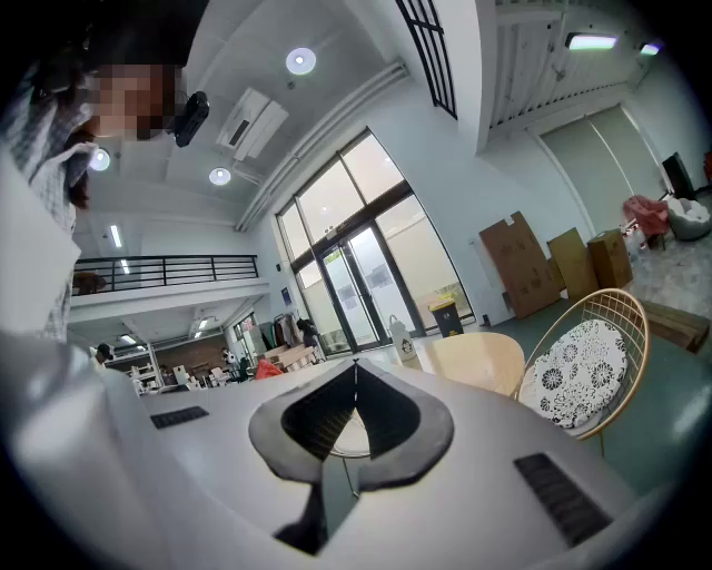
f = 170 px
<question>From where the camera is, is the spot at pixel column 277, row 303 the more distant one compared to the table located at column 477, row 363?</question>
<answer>yes</answer>
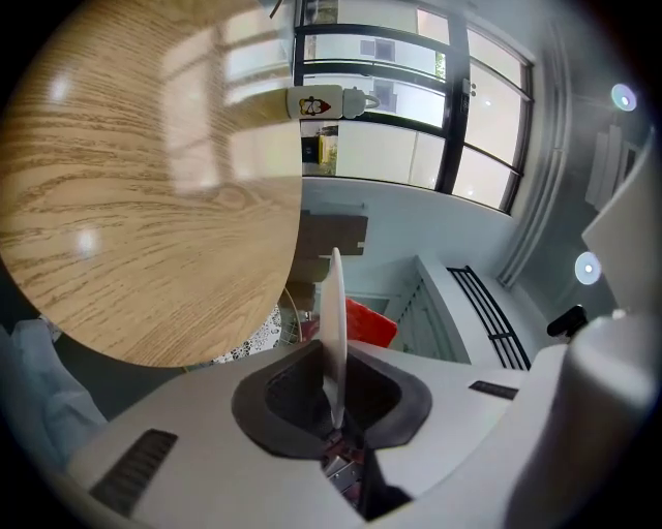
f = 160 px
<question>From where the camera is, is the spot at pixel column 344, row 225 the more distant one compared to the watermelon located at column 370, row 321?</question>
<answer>yes</answer>
